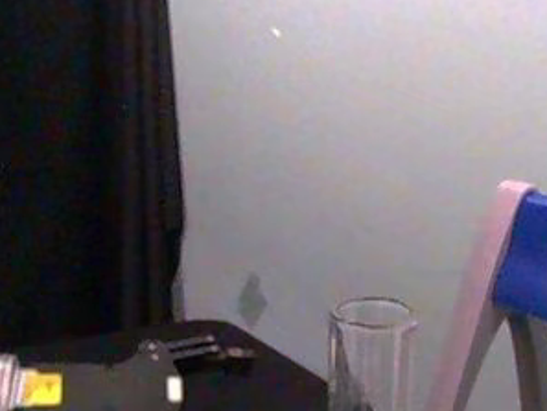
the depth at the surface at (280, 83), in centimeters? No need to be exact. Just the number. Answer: 84
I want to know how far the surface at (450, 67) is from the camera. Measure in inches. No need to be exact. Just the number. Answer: 24
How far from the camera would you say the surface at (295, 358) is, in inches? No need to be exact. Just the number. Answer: 34
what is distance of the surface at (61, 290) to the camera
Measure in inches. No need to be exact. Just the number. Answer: 42
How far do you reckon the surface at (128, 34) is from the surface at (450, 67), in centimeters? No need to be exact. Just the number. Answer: 55
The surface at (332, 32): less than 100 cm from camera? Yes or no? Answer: yes
